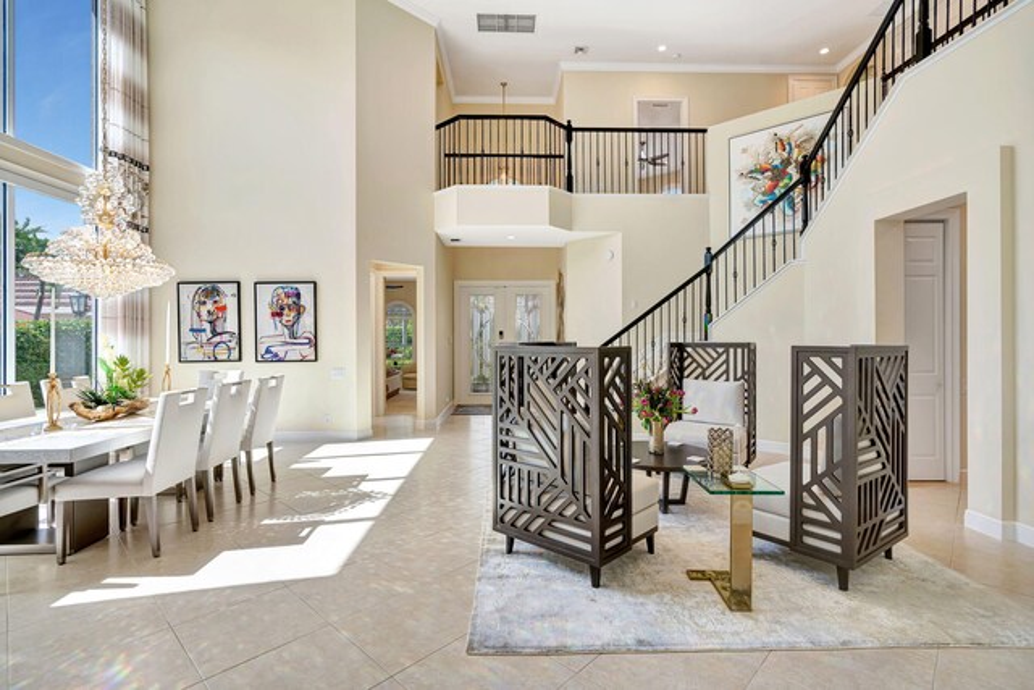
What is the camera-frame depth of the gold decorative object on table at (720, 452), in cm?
259.4
